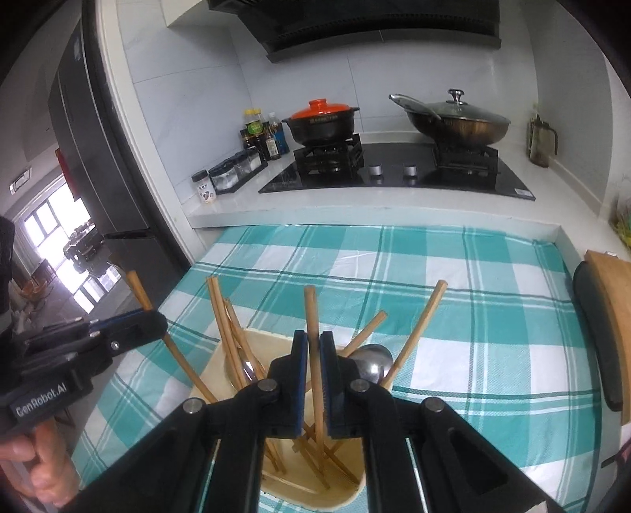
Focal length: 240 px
Q: What's the camera depth reading for the spot at pixel (465, 164)?
A: 51 cm
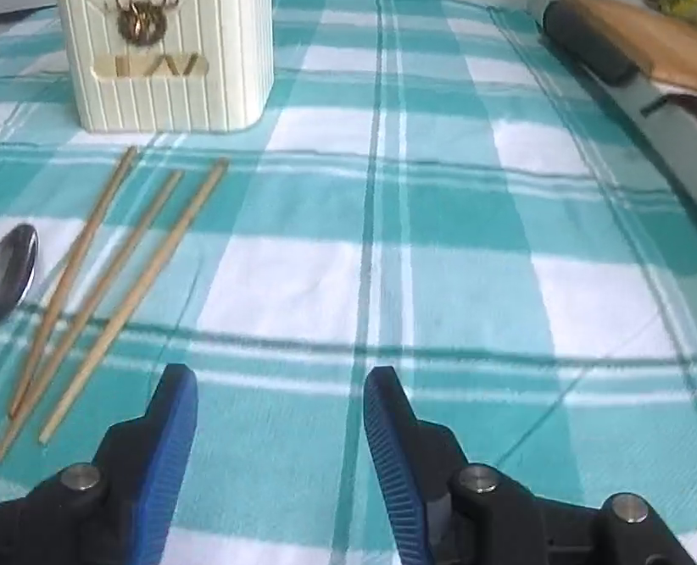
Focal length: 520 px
Q: What's the camera depth reading for the spot at pixel (663, 106)?
A: 36 cm
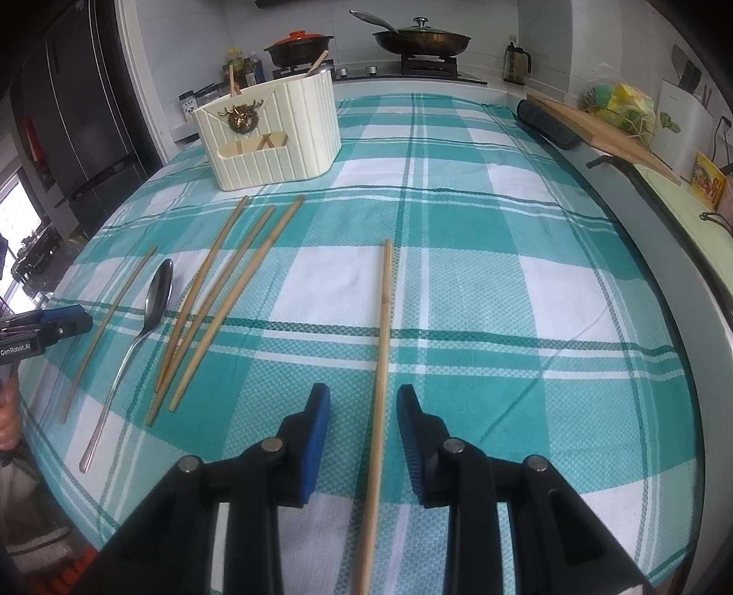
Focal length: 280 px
Q: What's the camera depth reading for the spot at pixel (411, 87)?
A: 52 cm
